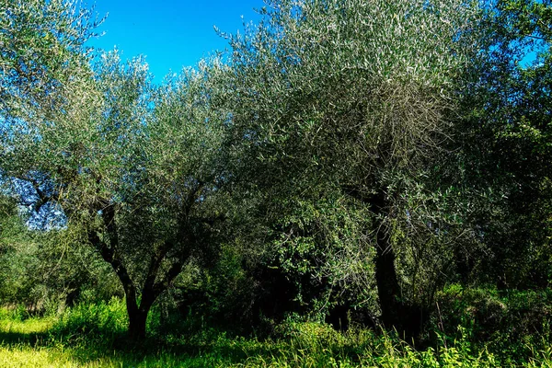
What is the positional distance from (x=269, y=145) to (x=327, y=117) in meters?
1.24

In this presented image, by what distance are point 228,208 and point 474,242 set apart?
6314 mm

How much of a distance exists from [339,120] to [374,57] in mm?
1172

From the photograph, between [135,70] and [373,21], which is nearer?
[373,21]

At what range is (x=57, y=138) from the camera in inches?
295

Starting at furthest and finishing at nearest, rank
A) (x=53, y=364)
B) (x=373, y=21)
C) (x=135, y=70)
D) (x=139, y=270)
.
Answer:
(x=139, y=270)
(x=135, y=70)
(x=53, y=364)
(x=373, y=21)

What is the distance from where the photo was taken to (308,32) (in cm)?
681

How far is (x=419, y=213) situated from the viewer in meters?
6.06

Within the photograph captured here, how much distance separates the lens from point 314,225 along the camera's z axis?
7500 millimetres

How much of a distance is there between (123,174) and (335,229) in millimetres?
5268

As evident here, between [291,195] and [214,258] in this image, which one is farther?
[214,258]

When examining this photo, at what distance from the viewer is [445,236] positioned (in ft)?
22.4

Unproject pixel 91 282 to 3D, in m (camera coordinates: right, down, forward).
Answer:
(-10.19, 5.46, 21.00)

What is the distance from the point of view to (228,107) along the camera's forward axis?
880 centimetres

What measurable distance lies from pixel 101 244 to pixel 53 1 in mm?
5826

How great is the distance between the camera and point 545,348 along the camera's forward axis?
19.8 feet

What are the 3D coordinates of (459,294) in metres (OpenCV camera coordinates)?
(5.56, 3.36, 11.52)

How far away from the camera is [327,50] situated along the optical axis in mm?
6340

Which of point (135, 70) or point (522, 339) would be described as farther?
point (135, 70)

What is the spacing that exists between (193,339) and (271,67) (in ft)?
35.2

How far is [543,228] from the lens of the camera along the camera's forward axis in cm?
689

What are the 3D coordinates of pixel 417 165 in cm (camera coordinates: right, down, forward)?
(253, -34, 681)

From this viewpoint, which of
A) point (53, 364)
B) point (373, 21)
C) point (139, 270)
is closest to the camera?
point (373, 21)
